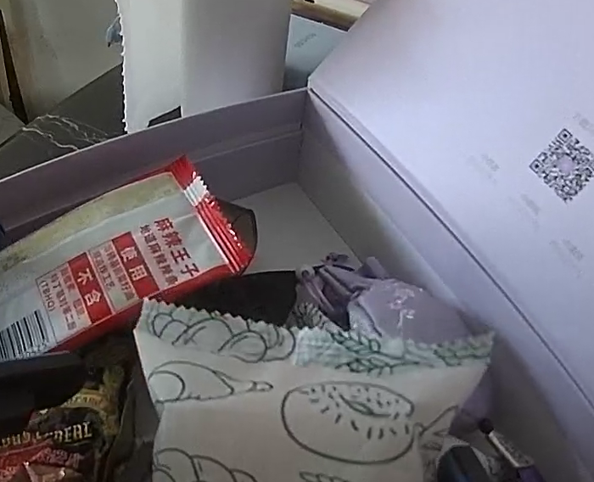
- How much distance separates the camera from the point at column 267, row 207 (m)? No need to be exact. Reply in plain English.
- Along the camera's viewing axis, the point at column 267, row 207 is 0.25 metres out.
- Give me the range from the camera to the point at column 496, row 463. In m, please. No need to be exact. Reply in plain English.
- The camera is separated from the point at column 496, row 463 by 0.14 metres.
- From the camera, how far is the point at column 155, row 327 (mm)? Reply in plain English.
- The point at column 155, row 327 has a depth from the camera of 123 millimetres.
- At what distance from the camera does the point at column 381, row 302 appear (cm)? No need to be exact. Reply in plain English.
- The range from the camera to the point at column 381, row 302 is 17 centimetres.
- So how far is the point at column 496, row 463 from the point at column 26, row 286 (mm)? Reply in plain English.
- The estimated distance from the point at column 26, row 286 to the point at column 496, row 463 is 169 millimetres.
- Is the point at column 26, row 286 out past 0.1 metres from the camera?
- yes
